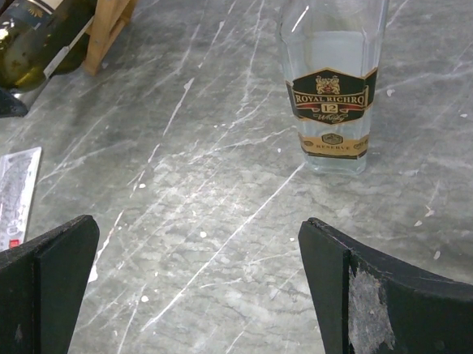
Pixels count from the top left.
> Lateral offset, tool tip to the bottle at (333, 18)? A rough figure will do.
8 centimetres right to line up with the bottle at (333, 18).
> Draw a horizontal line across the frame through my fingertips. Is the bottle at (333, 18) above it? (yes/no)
Yes.
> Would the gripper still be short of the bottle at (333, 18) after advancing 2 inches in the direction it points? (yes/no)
yes
